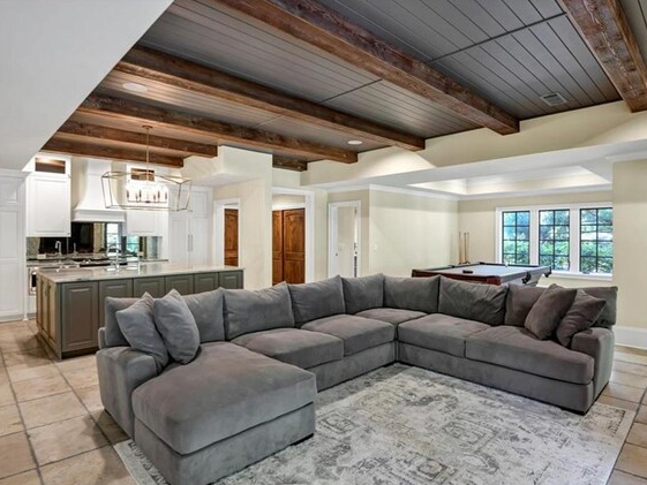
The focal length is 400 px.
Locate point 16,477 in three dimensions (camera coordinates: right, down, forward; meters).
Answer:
(-1.72, 1.32, 2.30)

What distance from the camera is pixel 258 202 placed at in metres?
6.64

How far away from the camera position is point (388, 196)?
7.84 meters

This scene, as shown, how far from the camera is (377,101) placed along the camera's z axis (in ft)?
13.9

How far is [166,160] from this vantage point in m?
7.01

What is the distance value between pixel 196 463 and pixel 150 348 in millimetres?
896

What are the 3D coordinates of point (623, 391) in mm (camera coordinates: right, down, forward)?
(2597, 1288, 3336)

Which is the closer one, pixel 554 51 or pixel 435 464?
pixel 435 464

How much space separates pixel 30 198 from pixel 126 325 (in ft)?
17.3

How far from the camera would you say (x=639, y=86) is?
3287 millimetres

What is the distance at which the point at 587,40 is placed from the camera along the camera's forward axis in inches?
101

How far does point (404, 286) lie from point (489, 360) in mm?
1603

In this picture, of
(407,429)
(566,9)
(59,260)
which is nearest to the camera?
(566,9)

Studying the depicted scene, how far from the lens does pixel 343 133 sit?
5238 millimetres

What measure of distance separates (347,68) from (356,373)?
2.72m

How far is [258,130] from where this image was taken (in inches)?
214

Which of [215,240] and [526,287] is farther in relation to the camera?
[215,240]

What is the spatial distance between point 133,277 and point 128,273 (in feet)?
0.61

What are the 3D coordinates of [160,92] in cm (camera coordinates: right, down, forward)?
(-159, -147, 398)

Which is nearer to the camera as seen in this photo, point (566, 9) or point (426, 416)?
point (566, 9)

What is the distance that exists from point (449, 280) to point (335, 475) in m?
2.90

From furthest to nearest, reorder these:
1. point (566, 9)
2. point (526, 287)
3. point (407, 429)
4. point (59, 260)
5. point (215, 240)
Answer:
point (215, 240) > point (59, 260) > point (526, 287) > point (407, 429) > point (566, 9)

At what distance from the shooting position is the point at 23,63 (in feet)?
7.85
